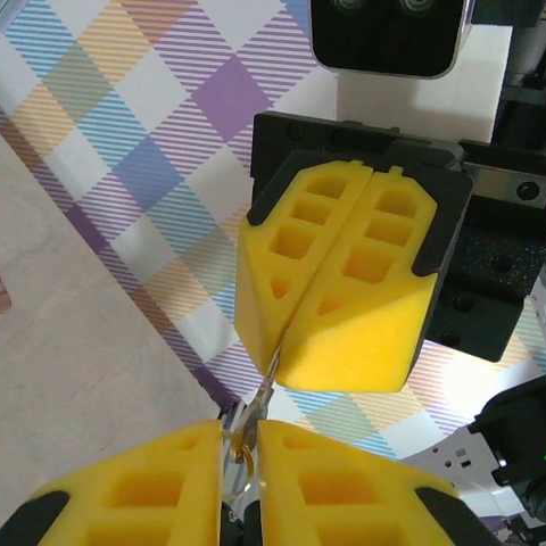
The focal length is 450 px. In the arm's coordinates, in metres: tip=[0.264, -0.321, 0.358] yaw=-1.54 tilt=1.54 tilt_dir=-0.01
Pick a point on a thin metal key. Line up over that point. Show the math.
Thin metal key: at (270, 385)
Going straight down, the gripper lands: left of the picture
Offset right in the picture ≈ -0.002 m
Offset up in the picture ≈ 0.008 m
Picture right, in the arm's axes = (cos(yaw), sin(yaw)) = (cos(-1.54), sin(-1.54)) = (0.031, -1.000)
Picture up, in the arm's axes = (-sin(yaw), cos(yaw)) = (1.000, 0.031)
Move = offset right × picture right + offset up × picture up = -0.002 × (0.031, -1.000) + 0.008 × (1.000, 0.031) = (0.008, 0.002) m
Goal = tip + move = (0.264, -0.321) + (0.008, 0.002) = (0.272, -0.319) m
Distance to move = √(0.008² + 0.002²) = 0.008 m
Already lined up (within 0.02 m)? 0.008 < 0.02, so yes
